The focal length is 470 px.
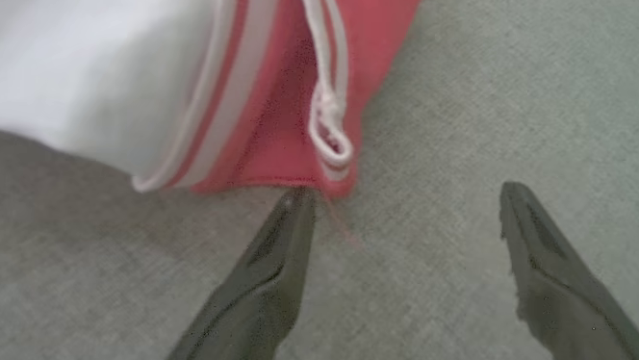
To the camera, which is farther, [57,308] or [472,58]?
[472,58]

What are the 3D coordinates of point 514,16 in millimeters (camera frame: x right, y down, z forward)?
(92, -78, 210)

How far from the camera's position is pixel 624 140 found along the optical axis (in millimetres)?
172

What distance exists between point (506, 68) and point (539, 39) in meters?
0.034

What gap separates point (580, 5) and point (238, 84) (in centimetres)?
21.2

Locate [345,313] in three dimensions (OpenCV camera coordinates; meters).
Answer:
(0.007, 0.033, 0.119)

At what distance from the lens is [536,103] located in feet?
0.580

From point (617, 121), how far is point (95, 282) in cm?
19.0

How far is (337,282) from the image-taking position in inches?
4.82

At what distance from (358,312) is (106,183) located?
70mm

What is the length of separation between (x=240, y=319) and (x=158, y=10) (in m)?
0.057

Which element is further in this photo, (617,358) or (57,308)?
(57,308)

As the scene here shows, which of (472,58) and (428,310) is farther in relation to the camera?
(472,58)

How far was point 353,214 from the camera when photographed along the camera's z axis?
0.134 meters

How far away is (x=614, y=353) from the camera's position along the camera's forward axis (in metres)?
0.061

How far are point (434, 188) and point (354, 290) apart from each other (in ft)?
0.143

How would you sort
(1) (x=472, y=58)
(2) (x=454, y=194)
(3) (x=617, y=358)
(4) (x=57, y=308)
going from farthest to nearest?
(1) (x=472, y=58)
(2) (x=454, y=194)
(4) (x=57, y=308)
(3) (x=617, y=358)

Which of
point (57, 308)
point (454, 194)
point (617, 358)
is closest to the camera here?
point (617, 358)

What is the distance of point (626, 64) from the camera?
20.1cm

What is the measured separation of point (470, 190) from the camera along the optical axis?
0.484 ft

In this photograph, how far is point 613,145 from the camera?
16.9cm

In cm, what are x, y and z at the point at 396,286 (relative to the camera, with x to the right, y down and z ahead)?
(2.1, 2.8, 12.5)

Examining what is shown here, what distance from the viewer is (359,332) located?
0.117m
